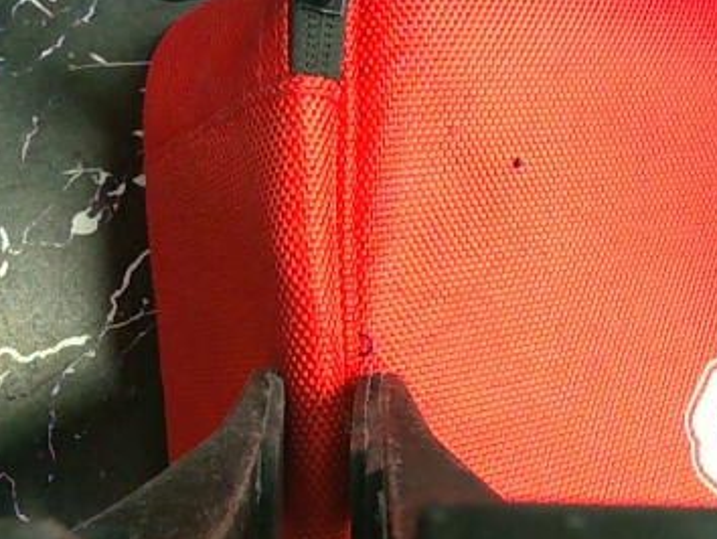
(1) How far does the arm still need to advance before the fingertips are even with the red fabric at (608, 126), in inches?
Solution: 2.2 inches along the approach axis.
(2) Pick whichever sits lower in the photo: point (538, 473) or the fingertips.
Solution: Point (538, 473) is lower in the photo.
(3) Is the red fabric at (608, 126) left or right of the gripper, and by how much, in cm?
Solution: Best guess: 6.1 centimeters right.
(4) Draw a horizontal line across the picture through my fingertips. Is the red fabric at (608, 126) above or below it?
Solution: In the picture, the red fabric at (608, 126) is above the fingertips.
